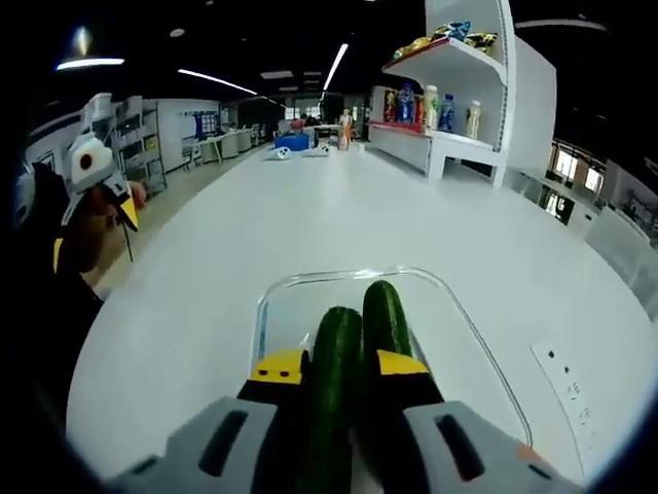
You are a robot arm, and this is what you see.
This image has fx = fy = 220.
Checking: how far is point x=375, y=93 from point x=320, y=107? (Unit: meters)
Around 1.93 m
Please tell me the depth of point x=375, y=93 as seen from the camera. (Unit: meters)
Around 5.83 m
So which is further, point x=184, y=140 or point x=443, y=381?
Point x=184, y=140
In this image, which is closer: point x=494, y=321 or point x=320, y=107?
Point x=494, y=321
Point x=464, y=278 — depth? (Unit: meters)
Around 0.25 m
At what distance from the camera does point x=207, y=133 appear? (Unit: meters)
Around 5.40 m
